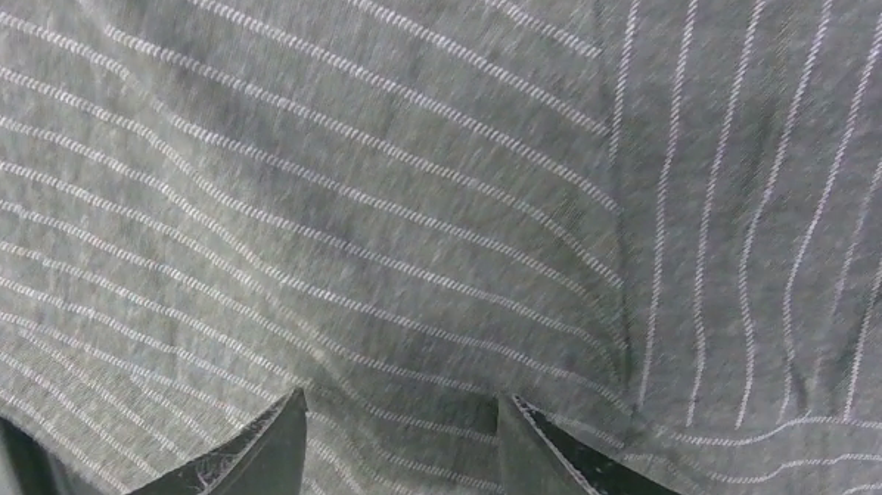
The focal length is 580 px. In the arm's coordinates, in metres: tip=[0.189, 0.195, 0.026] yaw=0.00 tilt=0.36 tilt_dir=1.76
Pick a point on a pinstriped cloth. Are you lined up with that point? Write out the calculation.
Pinstriped cloth: at (401, 198)
Going straight down, the gripper lands at: (404, 378)
Gap right in the image ≈ 0.000 m
Gap up in the image ≈ 0.051 m
Image right, in the arm's axes = (cos(yaw), sin(yaw)) = (cos(0.00), sin(0.00)) = (1.000, 0.000)
Image up, in the arm's axes = (-sin(yaw), cos(yaw)) = (0.000, 1.000)
Move = gap right × image right + gap up × image up = 0.000 × (1.000, 0.000) + 0.051 × (0.000, 1.000) = (0.000, 0.051) m
New position = tip + move = (0.189, 0.195) + (0.000, 0.051) = (0.189, 0.246) m
Distance to move = √(0.000² + 0.051²) = 0.051 m
Lined up (within 0.02 m)? 0.051 ≥ 0.02, so no
